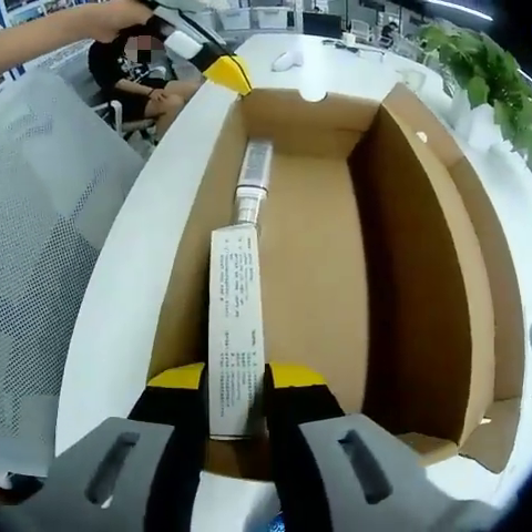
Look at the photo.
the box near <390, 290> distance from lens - 157 mm.
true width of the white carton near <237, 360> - 26 mm.
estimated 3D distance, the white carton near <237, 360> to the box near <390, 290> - 137 mm.
